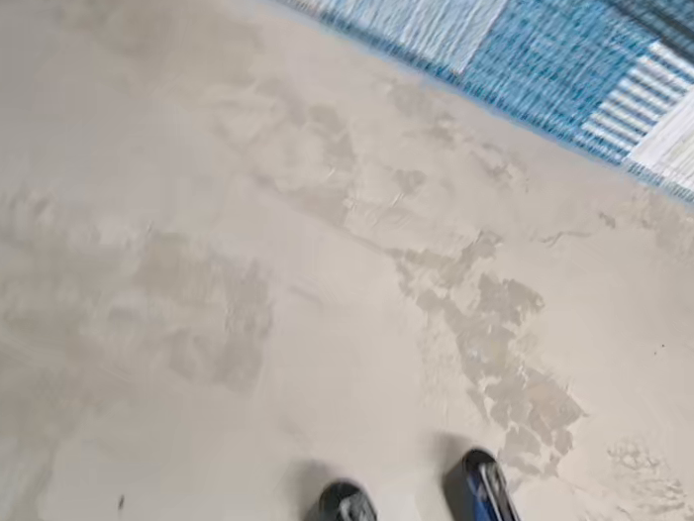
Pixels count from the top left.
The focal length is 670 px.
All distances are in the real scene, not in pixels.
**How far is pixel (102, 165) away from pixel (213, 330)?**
10.4 centimetres

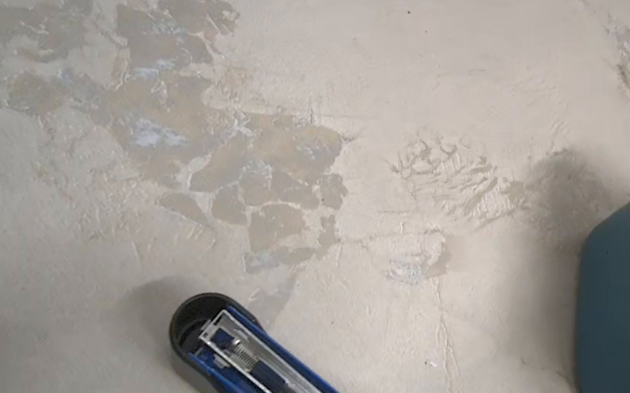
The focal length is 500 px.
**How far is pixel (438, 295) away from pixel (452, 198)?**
6.1 centimetres

